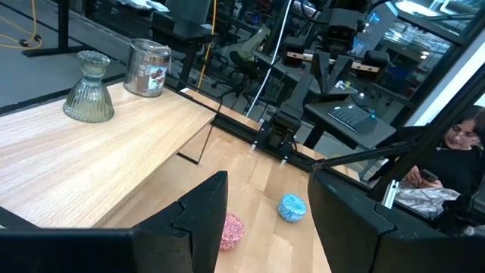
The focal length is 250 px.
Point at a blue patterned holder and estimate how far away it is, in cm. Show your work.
Pixel: (292, 208)
Edges: (280, 202), (304, 214)
Size in the image = sqrt((304 - 280)^2 + (214 - 202)^2) = 27 px
Actual size ≈ 6.1 cm
Depth = focal length * actual size / size in the image = 250 * 6.1 / 27 = 56.5 cm
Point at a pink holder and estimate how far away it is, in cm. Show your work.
Pixel: (233, 232)
Edges: (230, 249), (236, 217)
Size in the image = sqrt((236 - 230)^2 + (249 - 217)^2) = 33 px
Actual size ≈ 5.8 cm
Depth = focal length * actual size / size in the image = 250 * 5.8 / 33 = 43.9 cm
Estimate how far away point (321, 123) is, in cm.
115.5
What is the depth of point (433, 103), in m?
3.15
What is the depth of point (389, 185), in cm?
73.2
